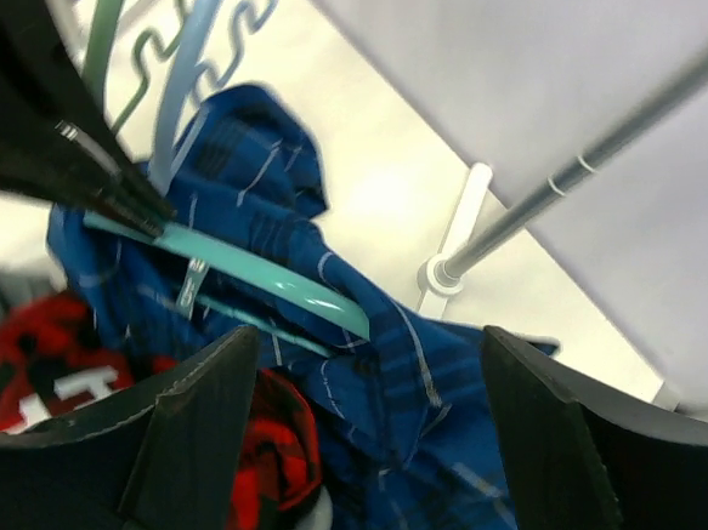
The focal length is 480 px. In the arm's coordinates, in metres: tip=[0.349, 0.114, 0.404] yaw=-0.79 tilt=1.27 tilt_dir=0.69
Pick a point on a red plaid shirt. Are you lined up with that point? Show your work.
Red plaid shirt: pixel (41, 341)
Where the gripper would land if it went straight down: (282, 411)
Error right in the image ≈ -0.142 m
Error up in the image ≈ 0.025 m
Image right, in the arm's axes = (cos(yaw), sin(yaw)) = (cos(-0.79), sin(-0.79)) = (0.704, -0.710)
Image up, in the arm's axes = (-sin(yaw), cos(yaw)) = (0.710, 0.704)
Move = error right × image right + error up × image up = -0.142 × (0.704, -0.710) + 0.025 × (0.710, 0.704) = (-0.082, 0.118) m
Goal = tip + move = (0.349, 0.114) + (-0.082, 0.118) = (0.267, 0.232) m
Distance to move = √((-0.082)² + 0.118²) = 0.144 m
Lined up (within 0.02 m)? 0.144 ≥ 0.02, so no
